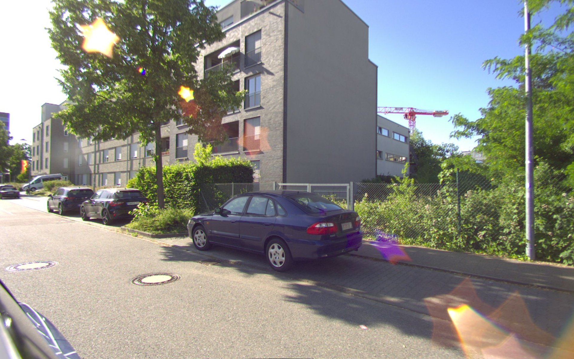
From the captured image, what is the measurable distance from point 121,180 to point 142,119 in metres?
29.5

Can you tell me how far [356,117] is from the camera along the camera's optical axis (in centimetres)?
2617

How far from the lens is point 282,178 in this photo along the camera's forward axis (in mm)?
18615

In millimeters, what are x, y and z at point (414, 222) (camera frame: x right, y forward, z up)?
(3613, 8169, -1173)

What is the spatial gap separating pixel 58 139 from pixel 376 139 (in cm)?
5491

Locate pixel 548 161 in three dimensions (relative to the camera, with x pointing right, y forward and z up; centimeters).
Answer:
(767, 860, 46)

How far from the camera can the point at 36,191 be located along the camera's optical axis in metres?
45.0

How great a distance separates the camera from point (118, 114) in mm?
10029

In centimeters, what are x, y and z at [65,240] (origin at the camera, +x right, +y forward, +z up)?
(-613, 841, -169)

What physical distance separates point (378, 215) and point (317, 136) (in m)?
13.0

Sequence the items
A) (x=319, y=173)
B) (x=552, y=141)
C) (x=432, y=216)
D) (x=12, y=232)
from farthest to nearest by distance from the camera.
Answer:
1. (x=319, y=173)
2. (x=12, y=232)
3. (x=552, y=141)
4. (x=432, y=216)

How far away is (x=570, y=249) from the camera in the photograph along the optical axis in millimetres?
5625

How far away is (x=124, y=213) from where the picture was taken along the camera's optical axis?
1183cm

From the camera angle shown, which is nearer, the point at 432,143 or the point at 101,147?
the point at 101,147

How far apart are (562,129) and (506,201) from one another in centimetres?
402

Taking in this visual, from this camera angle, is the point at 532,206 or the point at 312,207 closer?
the point at 312,207

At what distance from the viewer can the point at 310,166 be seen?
20.8 metres

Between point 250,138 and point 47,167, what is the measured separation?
5273 cm

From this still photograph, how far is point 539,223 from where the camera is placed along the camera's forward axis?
5.84 metres

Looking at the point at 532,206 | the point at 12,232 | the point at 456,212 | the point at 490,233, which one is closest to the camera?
the point at 532,206

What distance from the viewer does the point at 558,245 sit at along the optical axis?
575 centimetres

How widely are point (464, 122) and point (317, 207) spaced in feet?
23.5

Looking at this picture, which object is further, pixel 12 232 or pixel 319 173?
pixel 319 173
